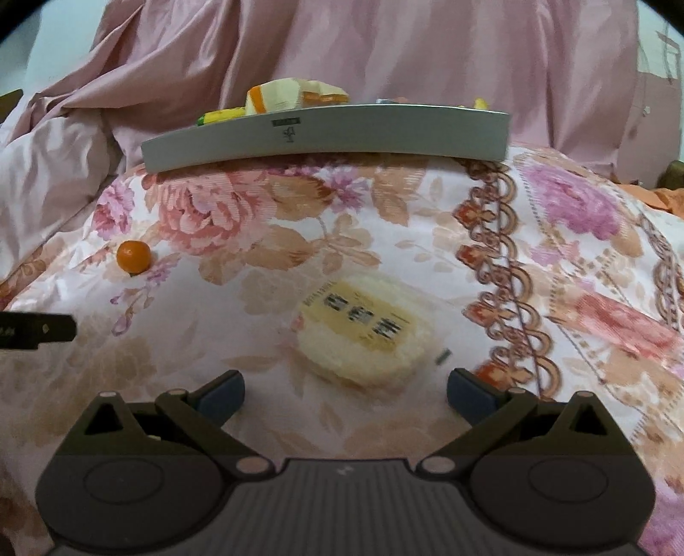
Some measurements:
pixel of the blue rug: Not found
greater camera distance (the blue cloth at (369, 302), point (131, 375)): No blue cloth in this image
